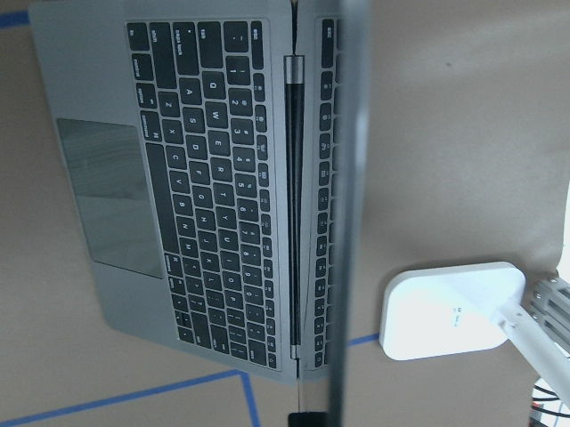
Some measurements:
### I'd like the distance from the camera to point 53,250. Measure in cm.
37.5 centimeters.

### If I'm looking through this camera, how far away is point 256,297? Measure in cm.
36.0 centimeters.

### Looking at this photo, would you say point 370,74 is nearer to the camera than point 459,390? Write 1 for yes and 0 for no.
1

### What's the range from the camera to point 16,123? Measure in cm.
32.8 centimeters.

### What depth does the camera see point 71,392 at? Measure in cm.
43.7 centimeters.

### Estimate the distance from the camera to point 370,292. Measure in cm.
46.6 centimeters.

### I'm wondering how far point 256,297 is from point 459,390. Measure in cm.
38.6 centimeters.

